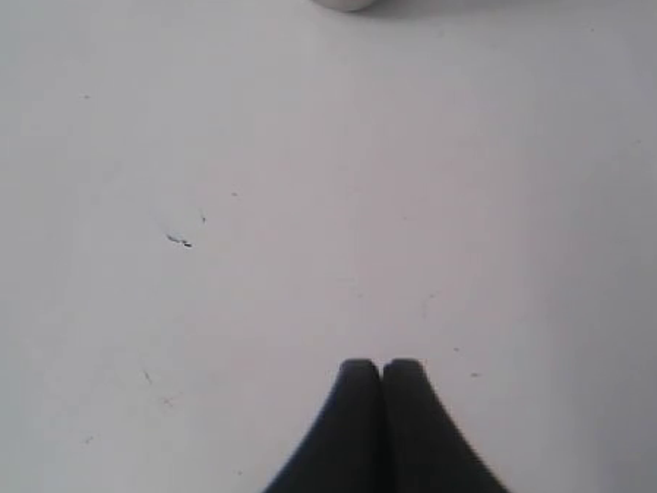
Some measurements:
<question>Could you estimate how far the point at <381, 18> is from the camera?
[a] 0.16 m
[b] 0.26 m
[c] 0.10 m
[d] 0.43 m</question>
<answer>d</answer>
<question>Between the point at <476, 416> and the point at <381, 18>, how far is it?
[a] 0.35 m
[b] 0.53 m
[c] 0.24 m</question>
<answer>c</answer>
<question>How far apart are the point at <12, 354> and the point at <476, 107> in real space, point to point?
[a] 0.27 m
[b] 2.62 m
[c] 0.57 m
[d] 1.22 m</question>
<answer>a</answer>
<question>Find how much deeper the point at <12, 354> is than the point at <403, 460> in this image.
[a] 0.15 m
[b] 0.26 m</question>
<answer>b</answer>
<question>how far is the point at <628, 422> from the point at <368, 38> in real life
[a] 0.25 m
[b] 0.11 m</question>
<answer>a</answer>
